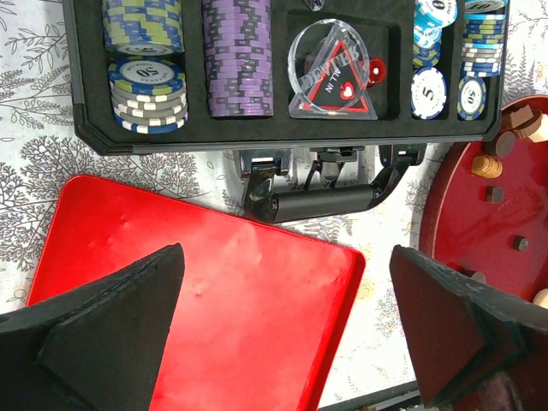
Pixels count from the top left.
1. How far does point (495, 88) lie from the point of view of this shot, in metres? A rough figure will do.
Around 0.31 metres
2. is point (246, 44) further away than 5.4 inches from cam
Yes
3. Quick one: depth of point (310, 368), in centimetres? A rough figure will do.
Around 34 centimetres
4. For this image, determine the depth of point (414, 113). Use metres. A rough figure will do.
Around 0.28 metres
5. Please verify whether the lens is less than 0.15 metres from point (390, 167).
No
